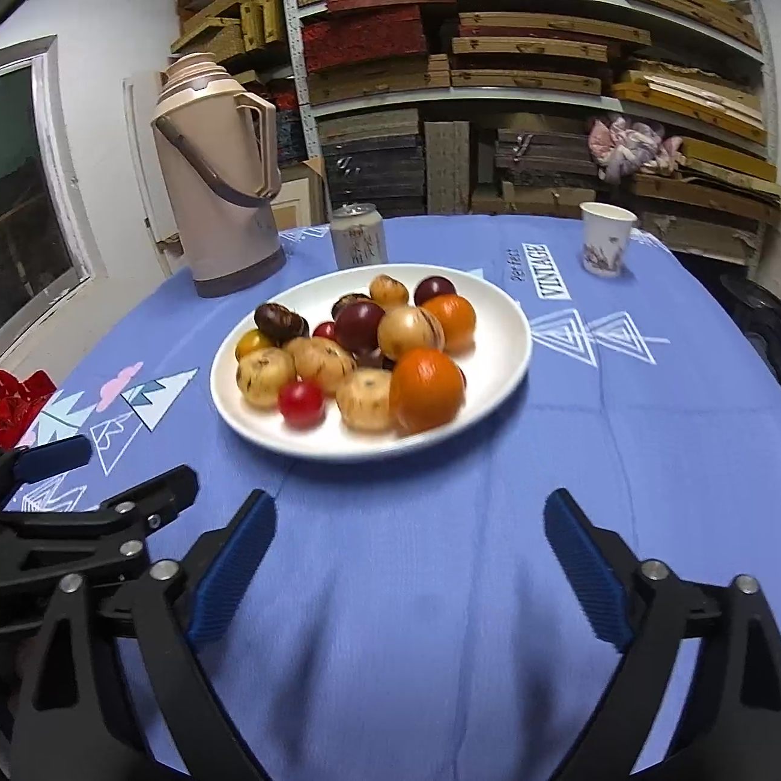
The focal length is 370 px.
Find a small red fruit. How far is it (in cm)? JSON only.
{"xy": [301, 404], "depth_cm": 24.2}
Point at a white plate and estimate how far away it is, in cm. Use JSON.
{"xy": [493, 361], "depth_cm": 28.3}
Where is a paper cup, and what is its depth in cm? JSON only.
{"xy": [605, 239], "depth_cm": 37.3}
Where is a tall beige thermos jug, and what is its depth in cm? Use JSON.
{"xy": [217, 187], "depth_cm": 37.4}
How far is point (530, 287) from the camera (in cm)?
39.3
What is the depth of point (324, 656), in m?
0.14
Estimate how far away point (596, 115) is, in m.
0.94
